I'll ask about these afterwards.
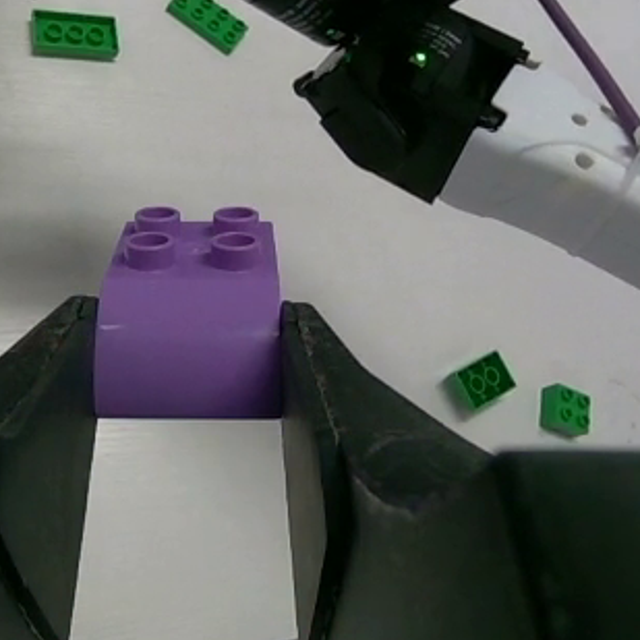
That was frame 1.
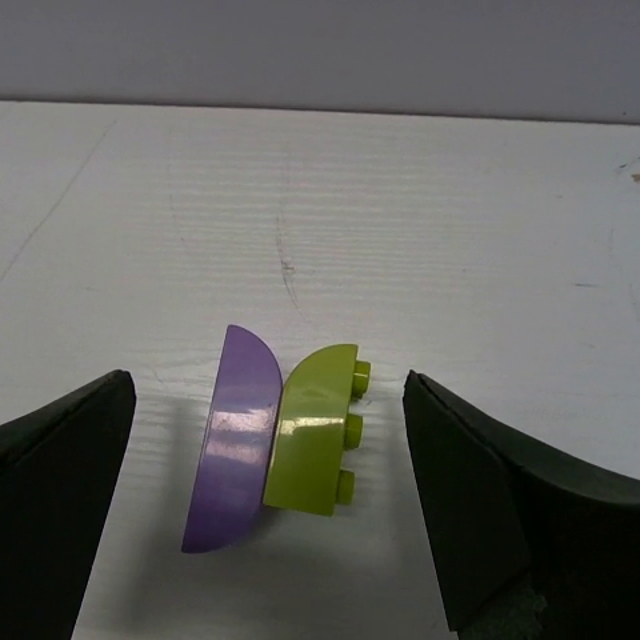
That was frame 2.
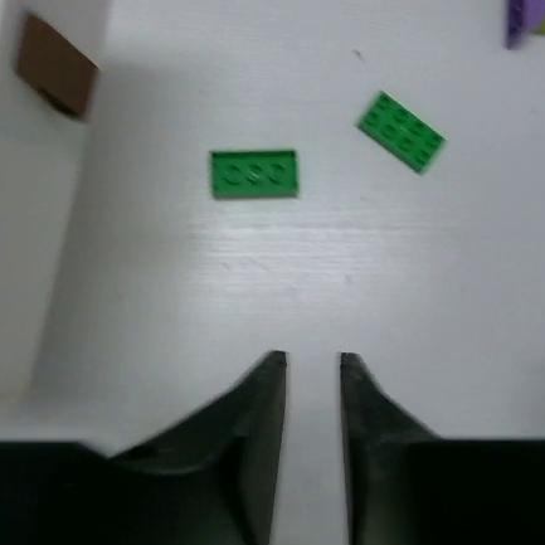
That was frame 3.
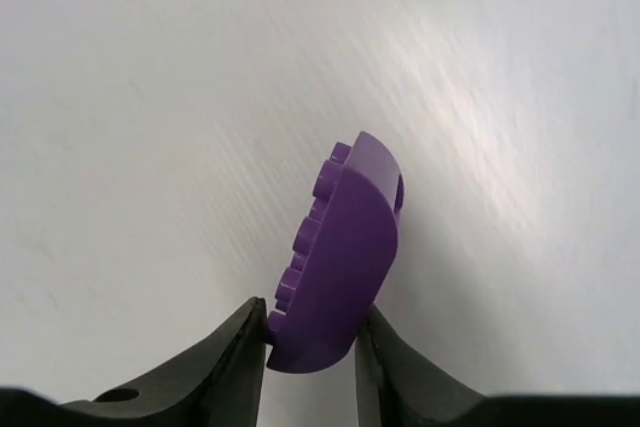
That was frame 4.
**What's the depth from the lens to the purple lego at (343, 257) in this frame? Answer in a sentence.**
The purple lego at (343, 257) is at a depth of 11.0 cm.

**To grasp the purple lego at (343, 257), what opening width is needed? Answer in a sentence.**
The breadth of the purple lego at (343, 257) is about 2.3 cm.

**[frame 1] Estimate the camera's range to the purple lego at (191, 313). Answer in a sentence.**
From where the picture was taken, the purple lego at (191, 313) is about 13.6 cm away.

